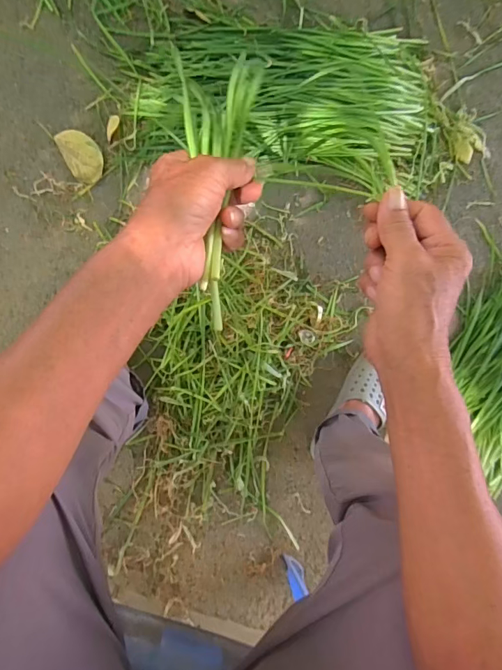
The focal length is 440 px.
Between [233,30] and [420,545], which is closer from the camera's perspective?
[420,545]

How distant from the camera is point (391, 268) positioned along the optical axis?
30.3cm

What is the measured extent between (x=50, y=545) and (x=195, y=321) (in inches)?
19.19

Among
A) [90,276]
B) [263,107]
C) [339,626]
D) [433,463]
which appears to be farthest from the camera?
[263,107]

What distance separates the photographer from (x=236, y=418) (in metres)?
0.79

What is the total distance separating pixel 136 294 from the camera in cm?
27.4

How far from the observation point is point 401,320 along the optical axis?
0.30m

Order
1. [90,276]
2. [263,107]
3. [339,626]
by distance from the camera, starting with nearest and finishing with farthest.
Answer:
1. [90,276]
2. [339,626]
3. [263,107]

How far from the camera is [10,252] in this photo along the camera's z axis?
0.77 m

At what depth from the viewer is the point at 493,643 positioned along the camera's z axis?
27.4 centimetres

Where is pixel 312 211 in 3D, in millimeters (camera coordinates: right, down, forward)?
(118, -236, 838)

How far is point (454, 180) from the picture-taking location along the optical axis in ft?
2.88

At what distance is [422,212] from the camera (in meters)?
0.33

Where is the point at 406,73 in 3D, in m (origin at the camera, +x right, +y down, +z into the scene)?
(0.282, -0.474, 0.794)

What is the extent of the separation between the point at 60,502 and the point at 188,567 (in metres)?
0.59

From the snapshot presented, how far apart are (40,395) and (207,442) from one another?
1.842 feet

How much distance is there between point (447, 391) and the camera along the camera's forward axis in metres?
0.30

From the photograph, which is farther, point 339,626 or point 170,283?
point 339,626

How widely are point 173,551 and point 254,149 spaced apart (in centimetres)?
74.6

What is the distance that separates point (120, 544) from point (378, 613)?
0.57m

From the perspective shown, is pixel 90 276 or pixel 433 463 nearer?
pixel 90 276

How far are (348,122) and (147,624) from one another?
0.80m

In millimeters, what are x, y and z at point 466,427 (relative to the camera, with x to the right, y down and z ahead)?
(147, 63, 299)
